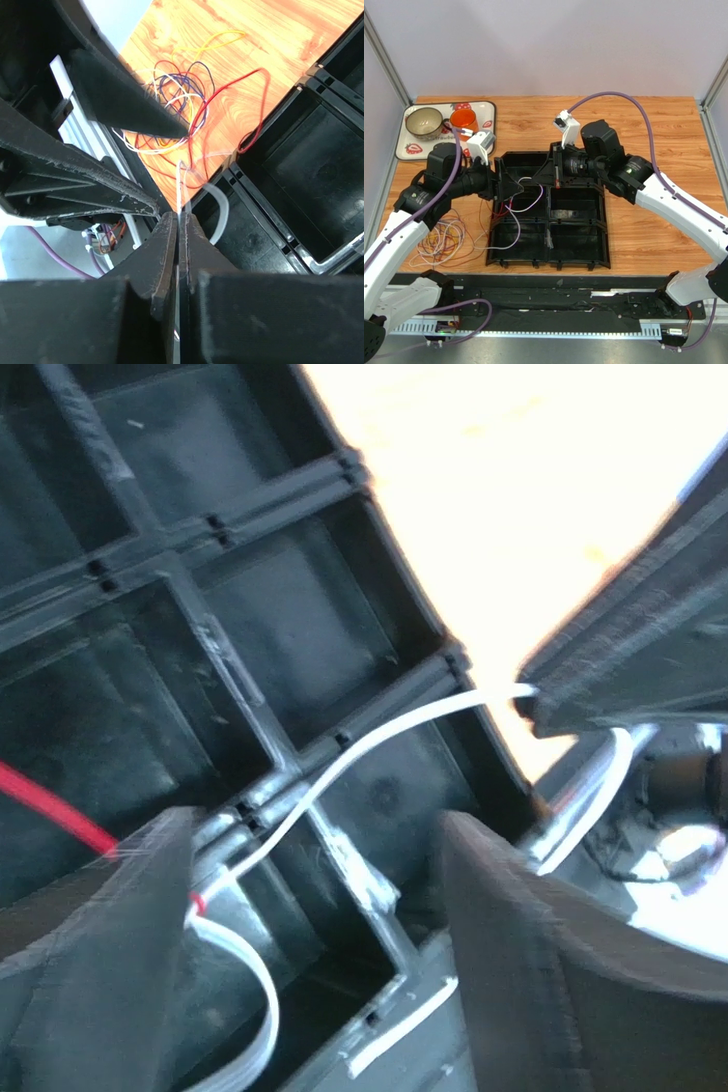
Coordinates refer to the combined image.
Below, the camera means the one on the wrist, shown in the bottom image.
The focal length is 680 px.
side offset the black divided tray at 116,567	left by 8.7 centimetres
axial distance tip to the black divided tray at 116,567	15.9 centimetres
